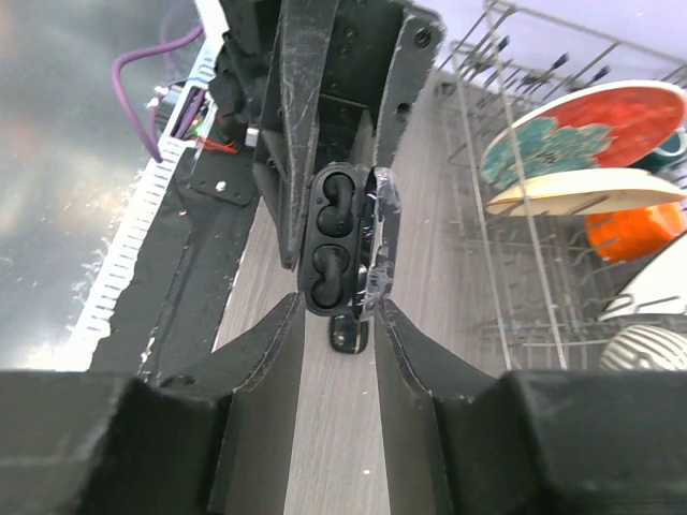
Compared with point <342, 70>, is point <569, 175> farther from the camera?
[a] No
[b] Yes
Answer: [b] Yes
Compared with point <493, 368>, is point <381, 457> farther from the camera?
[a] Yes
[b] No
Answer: [b] No
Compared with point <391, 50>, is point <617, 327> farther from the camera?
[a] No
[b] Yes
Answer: [b] Yes
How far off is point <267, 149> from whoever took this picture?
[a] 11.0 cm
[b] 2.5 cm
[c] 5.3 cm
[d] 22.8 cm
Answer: [d] 22.8 cm
